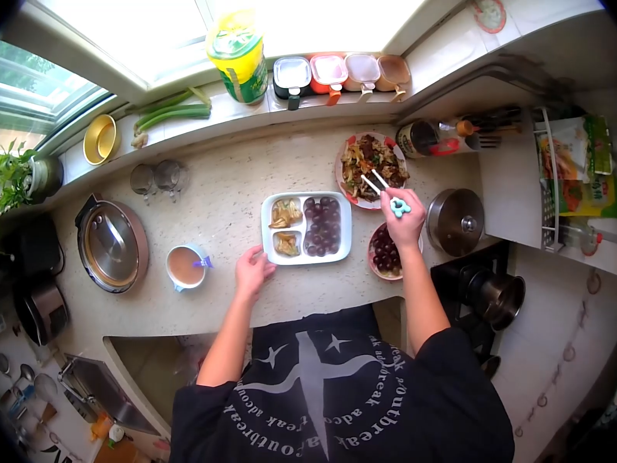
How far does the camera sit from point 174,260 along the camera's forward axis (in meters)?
0.558

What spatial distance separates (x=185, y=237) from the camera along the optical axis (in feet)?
1.977

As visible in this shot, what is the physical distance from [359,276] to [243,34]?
2.112ft

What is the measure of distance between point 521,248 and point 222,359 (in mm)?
1091

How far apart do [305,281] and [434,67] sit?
61.4 cm

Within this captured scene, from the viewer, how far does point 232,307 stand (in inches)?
18.51

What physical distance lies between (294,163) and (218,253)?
319mm

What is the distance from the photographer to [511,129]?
378 mm

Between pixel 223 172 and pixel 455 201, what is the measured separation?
2.152ft

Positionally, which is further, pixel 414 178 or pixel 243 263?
pixel 414 178

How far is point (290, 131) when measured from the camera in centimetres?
56.1

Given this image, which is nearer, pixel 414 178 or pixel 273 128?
pixel 273 128

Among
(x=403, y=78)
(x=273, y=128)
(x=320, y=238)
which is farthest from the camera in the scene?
(x=320, y=238)

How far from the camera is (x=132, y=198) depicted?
0.565 metres

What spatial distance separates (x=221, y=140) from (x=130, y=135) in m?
0.234

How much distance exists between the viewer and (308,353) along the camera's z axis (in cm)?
39.1

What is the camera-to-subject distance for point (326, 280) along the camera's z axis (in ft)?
2.206

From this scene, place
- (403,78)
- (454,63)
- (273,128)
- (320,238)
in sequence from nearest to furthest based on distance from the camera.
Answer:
(454,63) < (403,78) < (273,128) < (320,238)

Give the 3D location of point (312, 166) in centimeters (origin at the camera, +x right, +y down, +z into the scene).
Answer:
(0.9, -17.2, 61.7)

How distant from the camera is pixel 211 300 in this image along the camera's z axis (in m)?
0.634

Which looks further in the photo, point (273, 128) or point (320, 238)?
point (320, 238)

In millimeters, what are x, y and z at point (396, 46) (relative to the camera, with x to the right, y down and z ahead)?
(175, -368, 346)

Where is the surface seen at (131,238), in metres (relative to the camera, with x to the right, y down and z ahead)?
(-0.535, 0.026, 0.573)
